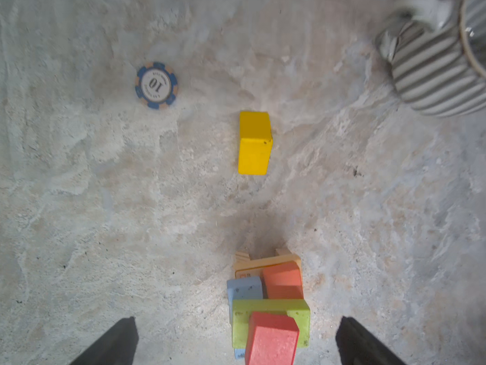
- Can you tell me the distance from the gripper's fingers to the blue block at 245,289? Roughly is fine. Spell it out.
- four inches
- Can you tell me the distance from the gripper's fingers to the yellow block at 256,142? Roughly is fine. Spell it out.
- six inches
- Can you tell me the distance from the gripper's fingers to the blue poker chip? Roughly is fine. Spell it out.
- eight inches
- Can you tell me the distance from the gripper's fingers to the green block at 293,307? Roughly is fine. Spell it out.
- four inches
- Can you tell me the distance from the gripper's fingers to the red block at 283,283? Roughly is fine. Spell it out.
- four inches
